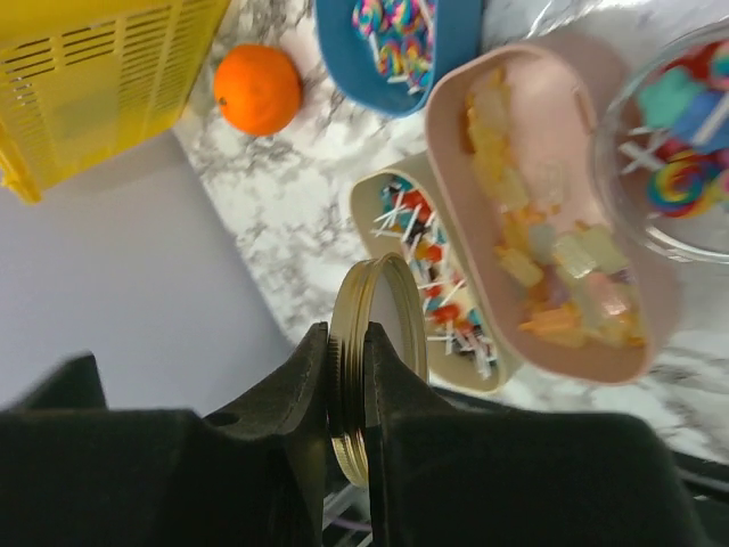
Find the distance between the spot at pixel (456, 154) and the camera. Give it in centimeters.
27.4 cm.
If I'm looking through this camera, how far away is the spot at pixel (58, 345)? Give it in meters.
Its depth is about 0.687 m.
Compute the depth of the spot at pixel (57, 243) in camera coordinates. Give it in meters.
It's about 0.688 m away.
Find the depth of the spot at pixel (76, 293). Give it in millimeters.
Close to 700 mm.
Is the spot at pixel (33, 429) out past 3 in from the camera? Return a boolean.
False
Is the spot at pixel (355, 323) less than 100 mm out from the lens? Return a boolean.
False
